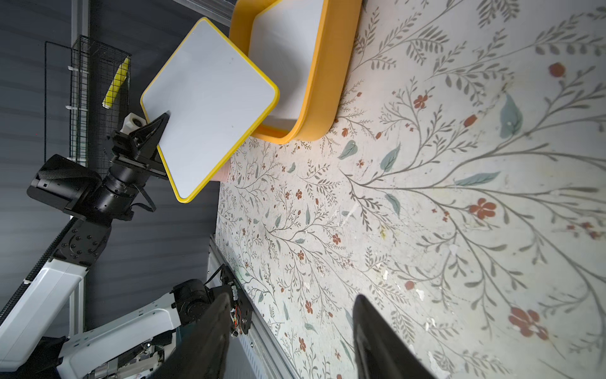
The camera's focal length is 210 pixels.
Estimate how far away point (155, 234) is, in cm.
72.0
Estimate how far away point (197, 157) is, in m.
0.315
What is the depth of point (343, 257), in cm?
28.4
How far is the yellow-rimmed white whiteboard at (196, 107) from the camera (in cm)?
33.2
